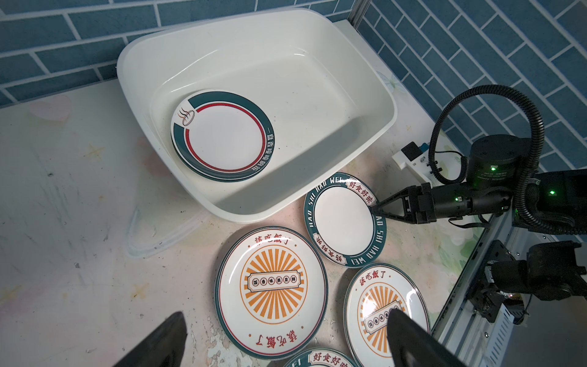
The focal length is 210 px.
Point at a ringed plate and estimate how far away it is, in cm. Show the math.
Position in the image: (222, 133)
Endpoints: (207, 178), (237, 94)
Size in pixels = √((237 − 207)² + (178 − 94)²) = 89 px
Real size ≈ 16.6 cm
Depth = focal length × real size ÷ size in pixels = 210 × 16.6 ÷ 89 = 39.2 cm
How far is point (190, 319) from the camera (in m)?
0.29
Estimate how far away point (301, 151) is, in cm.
43.0
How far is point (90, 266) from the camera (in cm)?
27.6
